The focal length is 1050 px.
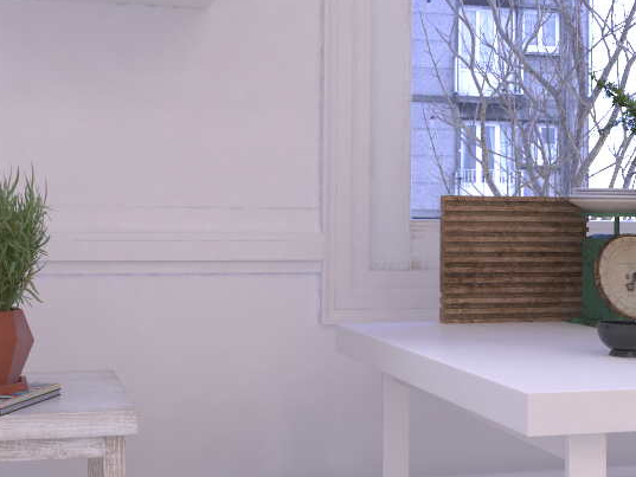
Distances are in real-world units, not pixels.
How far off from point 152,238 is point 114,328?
0.19 metres

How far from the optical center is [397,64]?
7.46 feet

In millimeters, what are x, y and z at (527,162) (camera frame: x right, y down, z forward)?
(859, -312, 4314)

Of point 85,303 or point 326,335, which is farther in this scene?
point 326,335

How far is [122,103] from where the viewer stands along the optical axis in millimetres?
2076

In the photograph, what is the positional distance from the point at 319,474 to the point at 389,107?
2.59 ft

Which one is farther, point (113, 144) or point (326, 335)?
point (326, 335)

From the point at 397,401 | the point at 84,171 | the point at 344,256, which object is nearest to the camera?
the point at 397,401

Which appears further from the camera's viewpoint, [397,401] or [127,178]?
[127,178]

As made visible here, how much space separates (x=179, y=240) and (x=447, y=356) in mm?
766

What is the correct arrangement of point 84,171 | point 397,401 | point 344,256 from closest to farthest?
point 397,401 < point 84,171 < point 344,256

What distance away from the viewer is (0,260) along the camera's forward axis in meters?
1.52

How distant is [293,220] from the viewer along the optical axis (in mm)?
2175

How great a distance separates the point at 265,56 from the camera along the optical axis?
215 cm

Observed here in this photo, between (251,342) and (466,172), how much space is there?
3.92m

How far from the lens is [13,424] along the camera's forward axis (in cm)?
147

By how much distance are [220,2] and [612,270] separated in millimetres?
933

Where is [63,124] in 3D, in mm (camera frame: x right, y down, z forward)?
(-501, -223, 2045)

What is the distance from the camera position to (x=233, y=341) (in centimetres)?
215

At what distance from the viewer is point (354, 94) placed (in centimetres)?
221

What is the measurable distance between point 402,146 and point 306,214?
0.90 feet

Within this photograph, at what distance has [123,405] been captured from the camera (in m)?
1.56

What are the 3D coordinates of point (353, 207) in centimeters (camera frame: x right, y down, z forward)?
(7, -7, 221)
